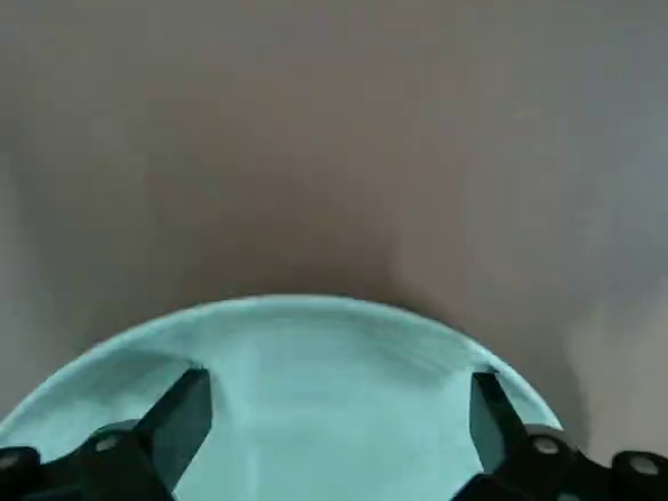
Tool frame: the plate at (331, 358)'s up/down offset from the tool axis?
Answer: up 1.1 centimeters
How far is the plate at (331, 358) displaced sideways from the gripper fingers?
Answer: left 0.3 centimeters
how far away is the plate at (331, 358) from the camera in this shot
A) 3.9 centimeters B) 14.4 centimeters C) 7.5 centimeters
Answer: B
